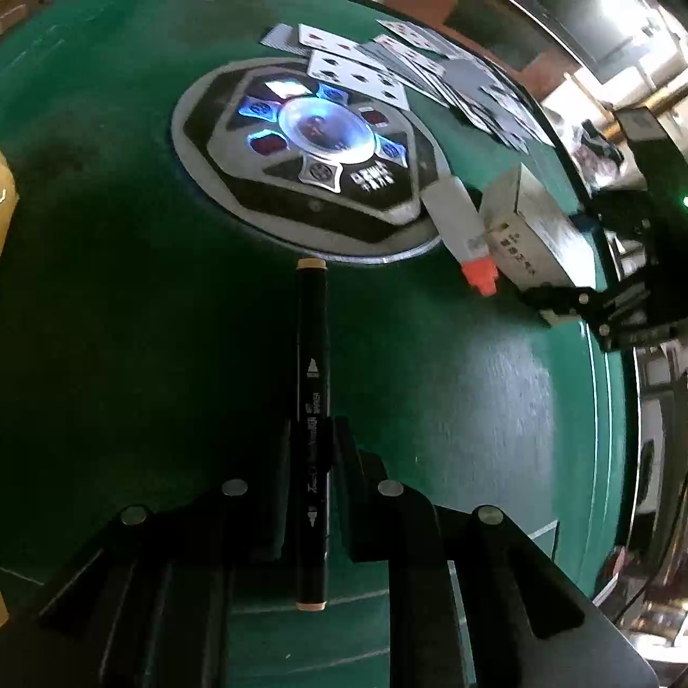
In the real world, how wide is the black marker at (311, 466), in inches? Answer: Approximately 0.4 in.
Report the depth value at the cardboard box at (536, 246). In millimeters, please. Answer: It's about 159 mm away.
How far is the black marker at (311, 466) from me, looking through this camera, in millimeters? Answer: Its depth is about 108 mm.
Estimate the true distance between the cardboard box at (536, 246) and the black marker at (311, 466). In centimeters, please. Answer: 17.9 cm
